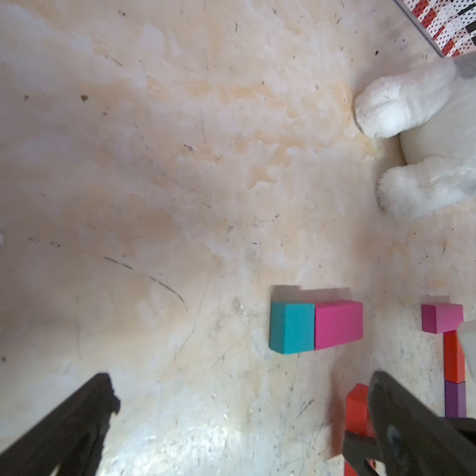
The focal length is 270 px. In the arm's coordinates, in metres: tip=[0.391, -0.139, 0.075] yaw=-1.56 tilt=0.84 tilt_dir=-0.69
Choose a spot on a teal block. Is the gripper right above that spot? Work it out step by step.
Teal block: at (291, 326)
Going straight down, the gripper lands at: (172, 349)
Offset right in the picture ≈ 0.075 m
Offset up in the picture ≈ 0.005 m
Picture right, in the arm's axes = (cos(yaw), sin(yaw)) = (cos(-1.56), sin(-1.56)) = (0.011, -1.000)
Picture up, in the arm's axes = (-sin(yaw), cos(yaw)) = (1.000, 0.011)
Move = offset right × picture right + offset up × picture up = 0.075 × (0.011, -1.000) + 0.005 × (1.000, 0.011) = (0.006, -0.075) m
Goal = tip + move = (0.391, -0.139) + (0.006, -0.075) = (0.397, -0.214) m
Distance to move = √(0.006² + (-0.075)²) = 0.075 m
Lined up (within 0.02 m)? 0.075 ≥ 0.02, so no
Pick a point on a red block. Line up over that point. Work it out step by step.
Red block: at (453, 349)
Going straight down, the gripper lands at: (172, 349)
Offset right in the picture ≈ 0.367 m
Offset up in the picture ≈ -0.052 m
Picture right, in the arm's axes = (cos(yaw), sin(yaw)) = (cos(-1.56), sin(-1.56)) = (0.011, -1.000)
Picture up, in the arm's axes = (-sin(yaw), cos(yaw)) = (1.000, 0.011)
Move = offset right × picture right + offset up × picture up = 0.367 × (0.011, -1.000) + (-0.052) × (1.000, 0.011) = (-0.048, -0.368) m
Goal = tip + move = (0.391, -0.139) + (-0.048, -0.368) = (0.343, -0.507) m
Distance to move = √((-0.048)² + (-0.368)²) = 0.371 m
Lined up before moving (within 0.02 m)? 0.371 ≥ 0.02, so no
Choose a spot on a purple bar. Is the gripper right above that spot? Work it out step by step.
Purple bar: at (455, 405)
Going straight down, the gripper lands at: (172, 349)
Offset right in the picture ≈ 0.362 m
Offset up in the picture ≈ -0.113 m
Picture right, in the arm's axes = (cos(yaw), sin(yaw)) = (cos(-1.56), sin(-1.56)) = (0.011, -1.000)
Picture up, in the arm's axes = (-sin(yaw), cos(yaw)) = (1.000, 0.011)
Move = offset right × picture right + offset up × picture up = 0.362 × (0.011, -1.000) + (-0.113) × (1.000, 0.011) = (-0.109, -0.363) m
Goal = tip + move = (0.391, -0.139) + (-0.109, -0.363) = (0.282, -0.502) m
Distance to move = √((-0.109)² + (-0.363)²) = 0.379 m
Lined up (within 0.02 m)? 0.379 ≥ 0.02, so no
